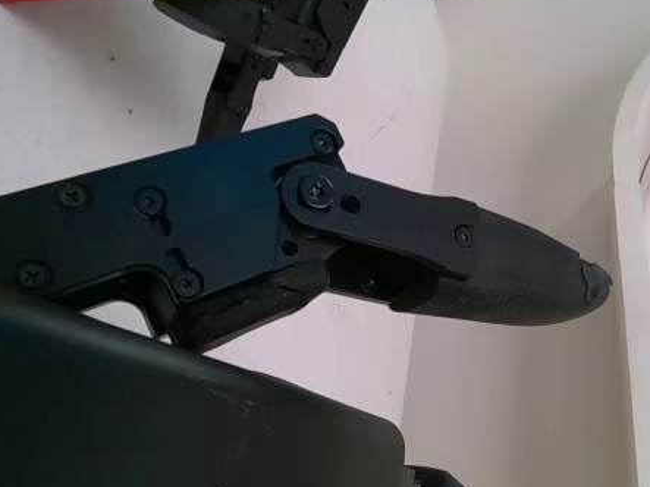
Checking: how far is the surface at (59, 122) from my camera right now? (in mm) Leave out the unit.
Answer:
272
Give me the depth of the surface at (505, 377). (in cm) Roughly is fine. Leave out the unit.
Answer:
83
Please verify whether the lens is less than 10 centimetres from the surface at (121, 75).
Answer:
No.
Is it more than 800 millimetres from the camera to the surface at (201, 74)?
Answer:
No.
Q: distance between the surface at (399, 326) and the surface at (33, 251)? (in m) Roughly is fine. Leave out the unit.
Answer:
0.69
